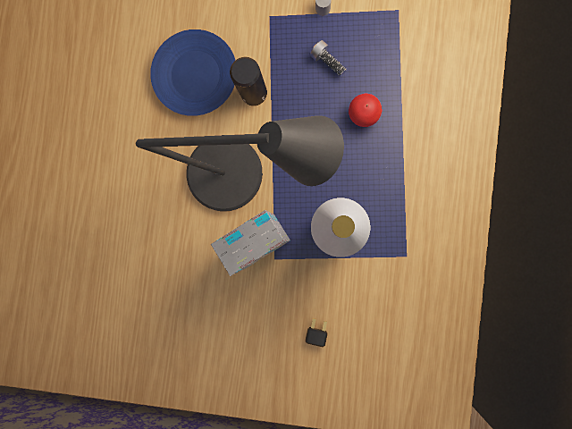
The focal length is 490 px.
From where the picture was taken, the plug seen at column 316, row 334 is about 92.7 centimetres away.
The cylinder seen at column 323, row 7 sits 93.5 centimetres from the camera.
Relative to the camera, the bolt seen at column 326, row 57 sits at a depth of 94.0 centimetres.
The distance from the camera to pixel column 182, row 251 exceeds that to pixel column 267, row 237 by 18.5 centimetres.
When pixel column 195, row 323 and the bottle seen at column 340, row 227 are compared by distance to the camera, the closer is the bottle seen at column 340, row 227.
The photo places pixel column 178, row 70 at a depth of 98.1 centimetres.
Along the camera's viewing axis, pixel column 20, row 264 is 98.9 centimetres out.
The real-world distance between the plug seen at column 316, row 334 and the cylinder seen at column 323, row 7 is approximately 62.8 centimetres.
